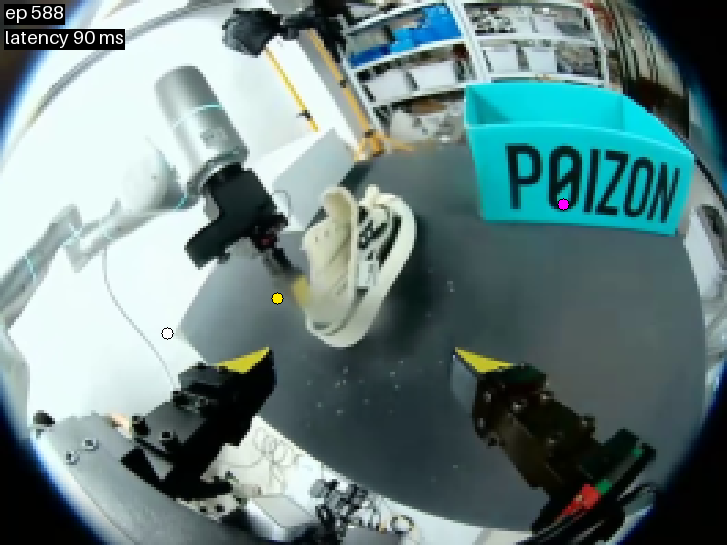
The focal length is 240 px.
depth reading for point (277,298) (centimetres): 44
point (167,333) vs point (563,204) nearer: point (563,204)
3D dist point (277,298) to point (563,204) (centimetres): 50
